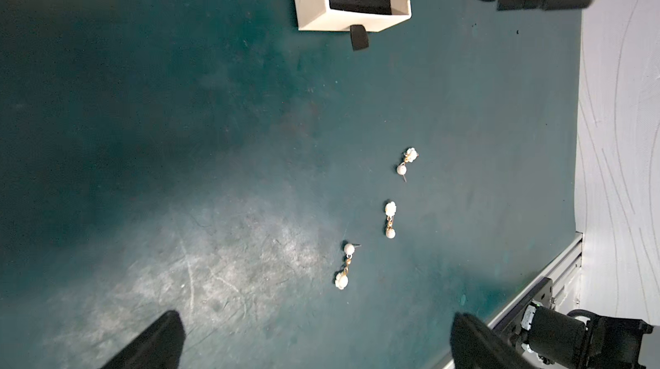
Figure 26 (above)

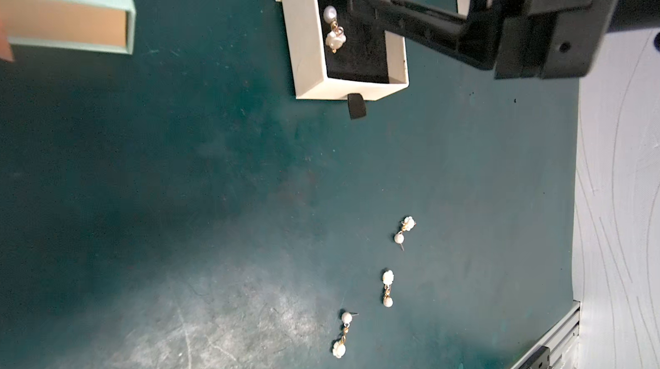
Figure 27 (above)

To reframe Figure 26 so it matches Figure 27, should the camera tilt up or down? Up
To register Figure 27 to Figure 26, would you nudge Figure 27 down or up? Up
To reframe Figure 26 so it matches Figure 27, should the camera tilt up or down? Up
